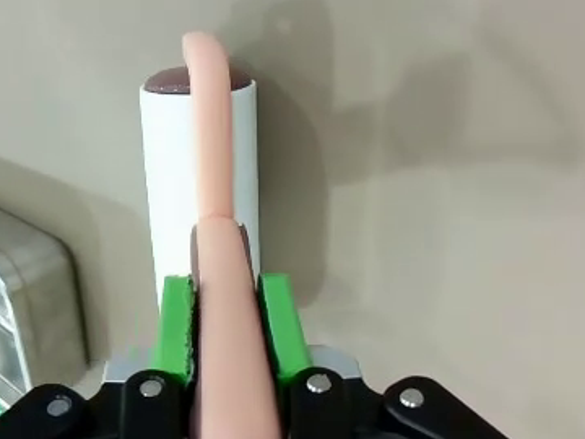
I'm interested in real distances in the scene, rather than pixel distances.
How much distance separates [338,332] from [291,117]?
9.3cm

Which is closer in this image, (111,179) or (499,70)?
(499,70)

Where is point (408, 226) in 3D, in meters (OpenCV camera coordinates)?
(0.043, 0.003, 0.214)

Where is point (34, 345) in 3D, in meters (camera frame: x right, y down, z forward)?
(-0.148, 0.076, 0.318)

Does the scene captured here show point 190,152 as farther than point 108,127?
No

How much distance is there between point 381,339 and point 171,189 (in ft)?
0.347

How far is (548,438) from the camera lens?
0.210 m

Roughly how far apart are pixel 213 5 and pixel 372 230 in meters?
0.109

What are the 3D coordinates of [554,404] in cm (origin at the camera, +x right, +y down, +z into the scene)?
(10.1, 7.2, 20.4)

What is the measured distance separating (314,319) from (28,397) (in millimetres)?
166

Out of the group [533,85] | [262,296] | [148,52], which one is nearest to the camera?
[262,296]

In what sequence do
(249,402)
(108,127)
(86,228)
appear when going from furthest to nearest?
(86,228) → (108,127) → (249,402)

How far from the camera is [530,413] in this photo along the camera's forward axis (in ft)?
0.694

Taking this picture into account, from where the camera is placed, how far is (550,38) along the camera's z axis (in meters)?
0.164

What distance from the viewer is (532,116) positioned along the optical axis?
176 mm

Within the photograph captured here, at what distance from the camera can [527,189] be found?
0.185m

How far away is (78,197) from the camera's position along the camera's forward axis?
0.321 metres

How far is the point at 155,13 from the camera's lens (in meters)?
0.244

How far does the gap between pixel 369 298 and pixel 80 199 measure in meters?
0.180

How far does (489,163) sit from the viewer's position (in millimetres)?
189

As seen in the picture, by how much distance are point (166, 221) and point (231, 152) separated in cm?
4.5

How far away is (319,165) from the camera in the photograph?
22.7cm

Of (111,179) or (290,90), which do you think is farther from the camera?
(111,179)
